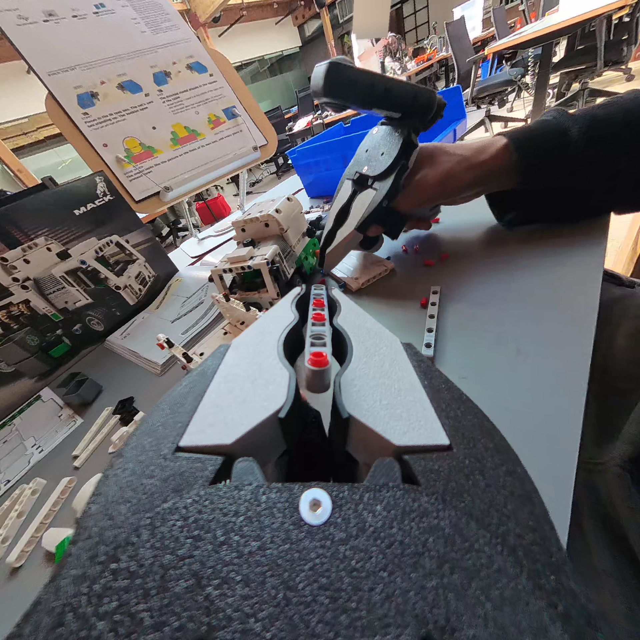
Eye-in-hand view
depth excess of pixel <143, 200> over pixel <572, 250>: 0.229 m
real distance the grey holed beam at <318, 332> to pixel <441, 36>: 5.894 m
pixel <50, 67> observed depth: 0.434 m
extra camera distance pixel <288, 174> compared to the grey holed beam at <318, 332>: 4.840 m
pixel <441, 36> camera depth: 3.912 m
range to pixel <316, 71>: 0.222 m
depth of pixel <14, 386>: 0.337 m
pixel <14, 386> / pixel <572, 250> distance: 0.632 m
